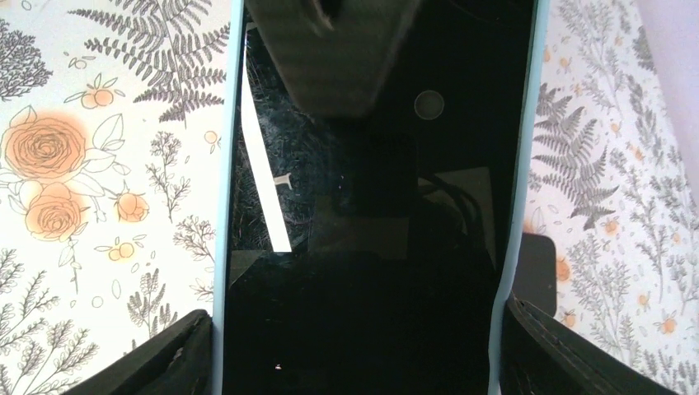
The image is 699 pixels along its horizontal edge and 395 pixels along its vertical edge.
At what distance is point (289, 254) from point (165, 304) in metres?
0.170

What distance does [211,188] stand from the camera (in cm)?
23.2

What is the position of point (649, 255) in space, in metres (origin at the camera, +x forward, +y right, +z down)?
(0.357, 0.305, 0.056)

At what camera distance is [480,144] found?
0.279 feet

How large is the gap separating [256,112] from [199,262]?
0.170 metres

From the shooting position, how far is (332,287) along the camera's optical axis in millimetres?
86

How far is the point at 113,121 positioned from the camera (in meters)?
0.220

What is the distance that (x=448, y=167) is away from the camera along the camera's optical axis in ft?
0.280

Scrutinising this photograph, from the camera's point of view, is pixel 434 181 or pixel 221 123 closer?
pixel 434 181

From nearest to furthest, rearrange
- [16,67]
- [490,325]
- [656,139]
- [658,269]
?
[490,325], [16,67], [658,269], [656,139]

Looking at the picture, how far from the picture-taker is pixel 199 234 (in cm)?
22.6

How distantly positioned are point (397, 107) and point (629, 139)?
0.409 metres

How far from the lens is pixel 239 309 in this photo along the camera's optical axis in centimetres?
8.6

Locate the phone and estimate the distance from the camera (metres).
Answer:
(372,247), 0.086 metres

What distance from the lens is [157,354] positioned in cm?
6.7

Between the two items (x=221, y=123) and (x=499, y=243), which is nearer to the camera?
(x=499, y=243)

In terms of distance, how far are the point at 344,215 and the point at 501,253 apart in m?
0.040

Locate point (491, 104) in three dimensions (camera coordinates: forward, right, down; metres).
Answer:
(0.084, 0.034, -0.023)
